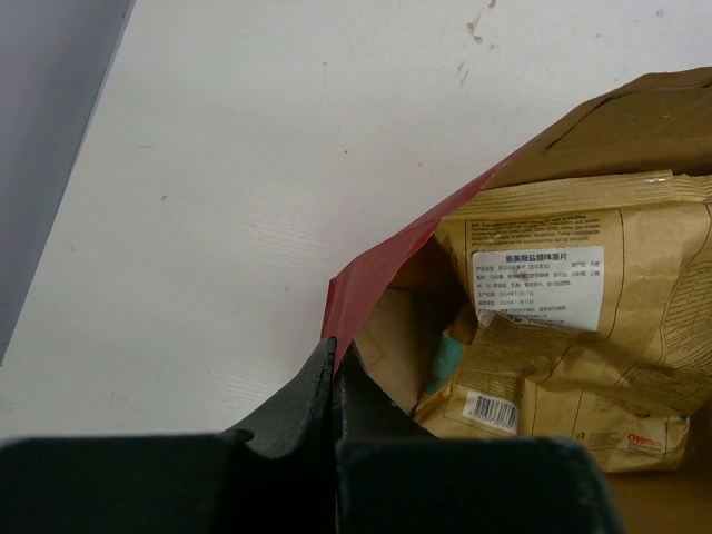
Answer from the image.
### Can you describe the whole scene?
A dark gripper reaches over a pale, marked surface toward the edge of an open container with a reddish outer side and a brown inside. Tan snack packets with printed labels lie inside the container, and a grey area shows at the upper left.

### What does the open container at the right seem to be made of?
It seems to be made of cardboard or thick paper.

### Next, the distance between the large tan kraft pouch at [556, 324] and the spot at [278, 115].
The vector from the large tan kraft pouch at [556, 324] to the spot at [278, 115] has a length of 28.3 cm.

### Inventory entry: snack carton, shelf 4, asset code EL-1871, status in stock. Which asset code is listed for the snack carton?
EL-1871

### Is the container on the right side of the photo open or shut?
It is open, with its contents showing.

